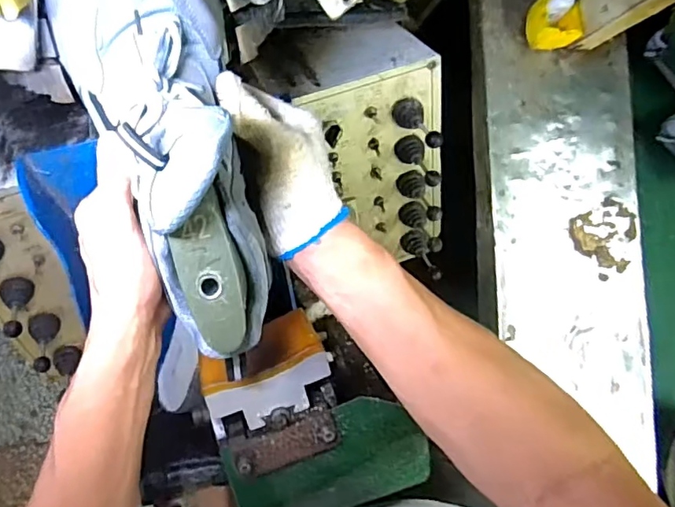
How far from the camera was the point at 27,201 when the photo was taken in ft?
1.652

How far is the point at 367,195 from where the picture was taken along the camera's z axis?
2.595 ft

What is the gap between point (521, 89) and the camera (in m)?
0.819

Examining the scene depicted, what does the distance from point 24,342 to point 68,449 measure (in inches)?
18.32

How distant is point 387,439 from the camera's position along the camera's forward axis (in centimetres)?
48.2

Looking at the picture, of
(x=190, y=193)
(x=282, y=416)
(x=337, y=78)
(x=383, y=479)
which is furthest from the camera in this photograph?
(x=337, y=78)

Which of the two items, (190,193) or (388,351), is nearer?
(190,193)

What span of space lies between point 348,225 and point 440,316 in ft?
0.298

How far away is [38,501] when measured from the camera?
0.343 m

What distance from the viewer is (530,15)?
2.594ft

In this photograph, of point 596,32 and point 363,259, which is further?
point 596,32

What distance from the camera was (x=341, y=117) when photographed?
0.690 m

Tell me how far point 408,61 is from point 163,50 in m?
0.424

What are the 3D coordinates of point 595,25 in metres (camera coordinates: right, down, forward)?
(0.355, -0.317, 0.764)

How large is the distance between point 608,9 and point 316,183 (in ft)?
1.903

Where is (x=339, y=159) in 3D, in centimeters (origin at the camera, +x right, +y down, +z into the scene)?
(0.1, -12.8, 72.8)

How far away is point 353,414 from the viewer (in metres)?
0.466

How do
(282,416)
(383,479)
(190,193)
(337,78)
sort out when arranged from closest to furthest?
1. (190,193)
2. (282,416)
3. (383,479)
4. (337,78)

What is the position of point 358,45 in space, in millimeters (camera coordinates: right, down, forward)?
(27, -284, 725)

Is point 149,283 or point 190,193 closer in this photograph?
point 190,193

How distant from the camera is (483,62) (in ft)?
2.666

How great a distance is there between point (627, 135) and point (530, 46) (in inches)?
7.92
